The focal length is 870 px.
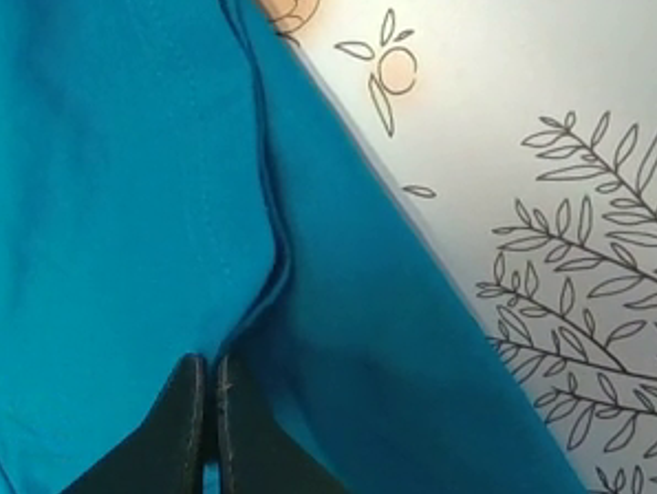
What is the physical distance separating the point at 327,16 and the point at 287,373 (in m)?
0.064

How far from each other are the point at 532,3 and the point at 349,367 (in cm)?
6.5

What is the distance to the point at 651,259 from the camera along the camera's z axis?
127mm

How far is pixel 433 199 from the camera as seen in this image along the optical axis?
145 millimetres

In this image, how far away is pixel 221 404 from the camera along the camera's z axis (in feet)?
0.382

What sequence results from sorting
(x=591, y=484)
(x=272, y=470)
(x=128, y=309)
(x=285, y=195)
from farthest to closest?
(x=128, y=309)
(x=285, y=195)
(x=591, y=484)
(x=272, y=470)

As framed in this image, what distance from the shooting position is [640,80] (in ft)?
0.412

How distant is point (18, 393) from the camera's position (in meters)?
0.194

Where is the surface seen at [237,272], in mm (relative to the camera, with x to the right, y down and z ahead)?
(-17, 5, 161)

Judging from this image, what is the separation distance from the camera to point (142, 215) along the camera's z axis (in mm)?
174

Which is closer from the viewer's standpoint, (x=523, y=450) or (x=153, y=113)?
(x=523, y=450)

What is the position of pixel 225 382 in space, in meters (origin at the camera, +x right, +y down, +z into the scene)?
(-0.015, 0.020, 0.127)

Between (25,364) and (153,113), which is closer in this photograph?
(153,113)

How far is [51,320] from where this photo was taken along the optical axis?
0.618 feet

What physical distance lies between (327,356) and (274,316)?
1.3 cm

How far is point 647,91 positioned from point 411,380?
5.6 cm

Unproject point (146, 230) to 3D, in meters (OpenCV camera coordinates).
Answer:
(-0.037, -0.003, 0.174)

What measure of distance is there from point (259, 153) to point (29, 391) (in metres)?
0.083

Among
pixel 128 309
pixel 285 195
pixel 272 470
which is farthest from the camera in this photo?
pixel 128 309

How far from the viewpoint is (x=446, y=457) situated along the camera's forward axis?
0.141 meters

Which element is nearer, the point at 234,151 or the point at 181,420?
the point at 181,420

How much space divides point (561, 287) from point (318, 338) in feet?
0.137

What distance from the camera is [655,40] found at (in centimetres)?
12.4
